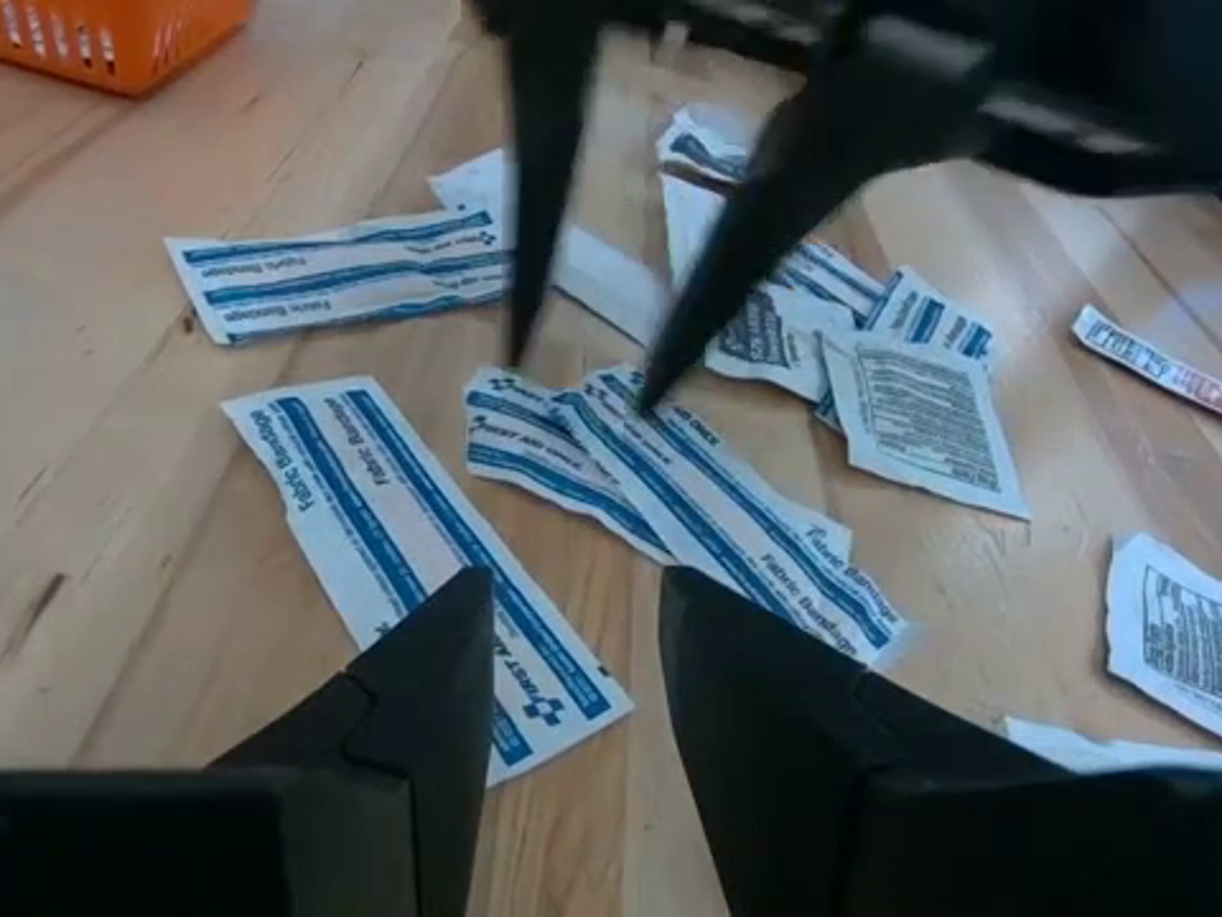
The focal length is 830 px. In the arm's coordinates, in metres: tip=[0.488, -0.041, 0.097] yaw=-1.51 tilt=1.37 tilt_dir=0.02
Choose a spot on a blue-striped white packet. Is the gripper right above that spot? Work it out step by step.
Blue-striped white packet: pixel (691, 485)
Where the gripper would land: (532, 756)
Gap right in the picture ≈ 0.033 m
Gap up in the picture ≈ 0.065 m
Picture right, in the arm's axes = (cos(yaw), sin(yaw)) = (cos(-1.51), sin(-1.51)) = (0.061, -0.998)
Picture up, in the arm's axes = (-sin(yaw), cos(yaw)) = (0.998, 0.061)
Move = gap right × picture right + gap up × picture up = 0.033 × (0.061, -0.998) + 0.065 × (0.998, 0.061) = (0.067, -0.029) m
Target = tip + move = (0.488, -0.041) + (0.067, -0.029) = (0.555, -0.070) m
Length of the move = √(0.067² + (-0.029)²) = 0.073 m
Lined up (within 0.02 m)? 0.073 ≥ 0.02, so no
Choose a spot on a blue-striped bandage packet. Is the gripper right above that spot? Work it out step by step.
Blue-striped bandage packet: pixel (528, 454)
Where the gripper would land: (532, 756)
Gap right in the picture ≈ -0.002 m
Gap up in the picture ≈ 0.065 m
Picture right, in the arm's axes = (cos(yaw), sin(yaw)) = (cos(-1.51), sin(-1.51)) = (0.061, -0.998)
Picture up, in the arm's axes = (-sin(yaw), cos(yaw)) = (0.998, 0.061)
Move = gap right × picture right + gap up × picture up = -0.002 × (0.061, -0.998) + 0.065 × (0.998, 0.061) = (0.065, 0.006) m
Target = tip + move = (0.488, -0.041) + (0.065, 0.006) = (0.553, -0.035) m
Length of the move = √(0.065² + 0.006²) = 0.065 m
Lined up (within 0.02 m)? 0.065 ≥ 0.02, so no
